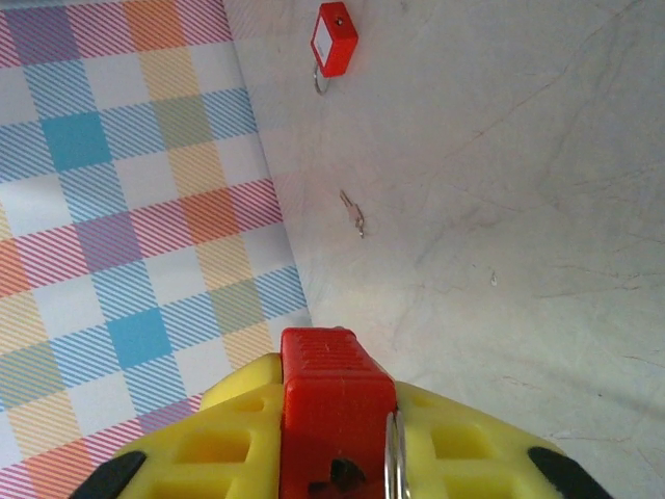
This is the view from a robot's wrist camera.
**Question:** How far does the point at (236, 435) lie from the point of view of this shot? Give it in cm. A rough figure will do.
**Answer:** about 7 centimetres

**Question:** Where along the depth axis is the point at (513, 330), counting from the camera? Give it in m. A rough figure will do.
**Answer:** about 0.26 metres

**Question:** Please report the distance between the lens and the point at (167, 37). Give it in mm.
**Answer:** about 719 millimetres

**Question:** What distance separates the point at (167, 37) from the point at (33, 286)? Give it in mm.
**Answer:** about 480 millimetres

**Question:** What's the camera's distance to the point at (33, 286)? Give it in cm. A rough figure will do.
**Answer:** about 65 centimetres

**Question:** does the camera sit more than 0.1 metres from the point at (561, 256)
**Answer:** yes

